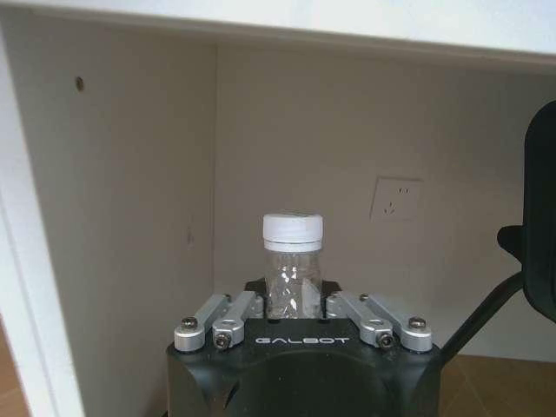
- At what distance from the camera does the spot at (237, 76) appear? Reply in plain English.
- I'd estimate 0.495 m.
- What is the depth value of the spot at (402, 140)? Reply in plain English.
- 0.524 m, roughly.
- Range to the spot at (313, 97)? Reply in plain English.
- Close to 0.503 m.
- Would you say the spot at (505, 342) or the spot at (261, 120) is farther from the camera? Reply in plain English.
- The spot at (505, 342) is further away.
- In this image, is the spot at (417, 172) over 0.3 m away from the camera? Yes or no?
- Yes
